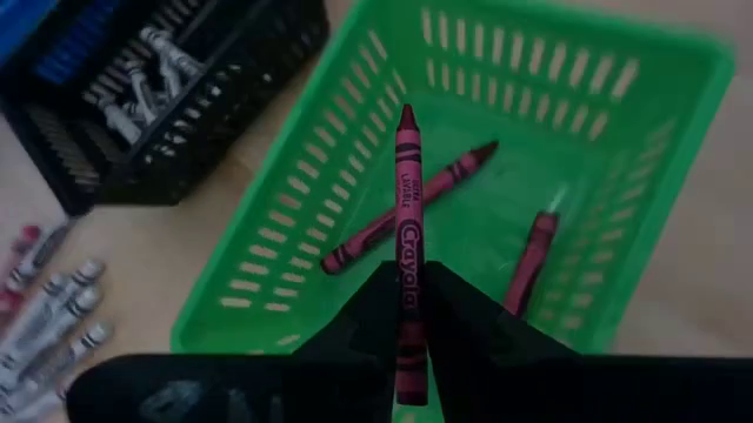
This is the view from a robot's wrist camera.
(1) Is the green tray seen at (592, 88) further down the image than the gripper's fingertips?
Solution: No.
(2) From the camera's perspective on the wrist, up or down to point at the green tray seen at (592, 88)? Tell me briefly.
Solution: Go up to aim at the green tray seen at (592, 88).
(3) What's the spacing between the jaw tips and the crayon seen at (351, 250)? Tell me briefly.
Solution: Around 57 mm to the crayon seen at (351, 250).
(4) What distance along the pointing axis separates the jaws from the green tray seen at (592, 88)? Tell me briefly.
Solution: Still 39 mm.
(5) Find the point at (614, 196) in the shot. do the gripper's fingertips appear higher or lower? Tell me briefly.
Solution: The gripper's fingertips are lower in the shot.
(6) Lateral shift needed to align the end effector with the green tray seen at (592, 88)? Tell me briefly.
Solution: 62 mm right to line up with the green tray seen at (592, 88).
